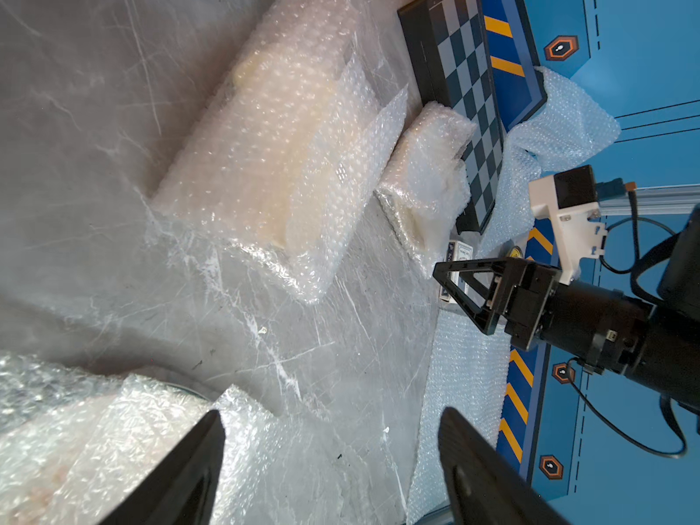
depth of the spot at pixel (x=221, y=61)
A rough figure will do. 0.21 metres
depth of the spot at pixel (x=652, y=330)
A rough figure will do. 0.23 metres
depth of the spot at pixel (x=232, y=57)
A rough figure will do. 0.21 metres
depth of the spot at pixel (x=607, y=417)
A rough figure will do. 0.66 metres
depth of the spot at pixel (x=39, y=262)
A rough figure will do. 0.15 metres
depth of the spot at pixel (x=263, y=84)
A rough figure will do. 0.20 metres
